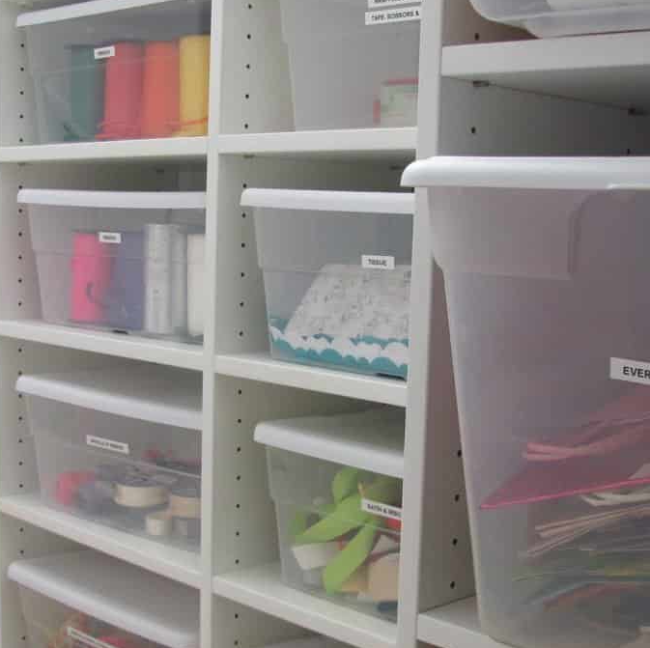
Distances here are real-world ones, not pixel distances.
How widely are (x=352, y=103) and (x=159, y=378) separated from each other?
0.64 metres

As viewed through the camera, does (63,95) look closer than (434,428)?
No

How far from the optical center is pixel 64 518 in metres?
1.68

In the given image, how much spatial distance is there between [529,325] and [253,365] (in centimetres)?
66

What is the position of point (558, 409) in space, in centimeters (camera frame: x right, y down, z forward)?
(16, 6, 74)

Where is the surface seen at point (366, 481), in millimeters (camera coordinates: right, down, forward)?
(49, 186, 1278)

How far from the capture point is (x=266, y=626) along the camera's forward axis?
1.50m

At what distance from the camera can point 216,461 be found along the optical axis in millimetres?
1420

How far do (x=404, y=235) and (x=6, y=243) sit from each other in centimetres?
80

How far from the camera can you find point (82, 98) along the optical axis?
1.64 metres

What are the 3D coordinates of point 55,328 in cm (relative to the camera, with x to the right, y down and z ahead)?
(-41, 1, 167)

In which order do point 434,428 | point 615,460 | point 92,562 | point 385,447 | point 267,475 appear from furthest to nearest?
1. point 92,562
2. point 267,475
3. point 385,447
4. point 434,428
5. point 615,460

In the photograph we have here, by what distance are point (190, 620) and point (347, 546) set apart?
14.0 inches

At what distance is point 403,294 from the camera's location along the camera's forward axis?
4.03ft

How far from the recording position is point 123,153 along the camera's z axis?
1.53m

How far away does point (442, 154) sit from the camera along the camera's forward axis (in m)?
0.89

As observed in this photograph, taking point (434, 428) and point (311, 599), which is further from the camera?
point (311, 599)

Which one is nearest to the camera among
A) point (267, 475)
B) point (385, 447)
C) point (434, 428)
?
point (434, 428)

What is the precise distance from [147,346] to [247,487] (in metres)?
0.24

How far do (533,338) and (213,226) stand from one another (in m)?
0.73

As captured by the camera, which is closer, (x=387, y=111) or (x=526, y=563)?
(x=526, y=563)

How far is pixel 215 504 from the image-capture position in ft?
4.68

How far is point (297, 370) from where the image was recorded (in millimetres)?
1297
